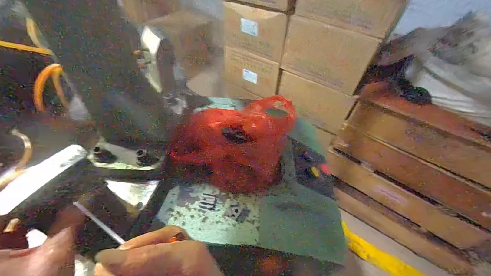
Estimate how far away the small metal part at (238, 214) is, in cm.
35.4
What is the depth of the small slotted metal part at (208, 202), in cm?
36.2
